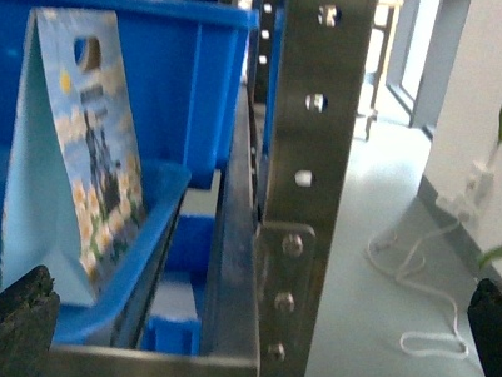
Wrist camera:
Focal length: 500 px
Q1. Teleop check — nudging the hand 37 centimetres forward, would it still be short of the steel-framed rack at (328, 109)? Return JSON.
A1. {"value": false}

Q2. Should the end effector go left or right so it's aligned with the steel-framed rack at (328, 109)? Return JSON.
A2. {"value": "right"}

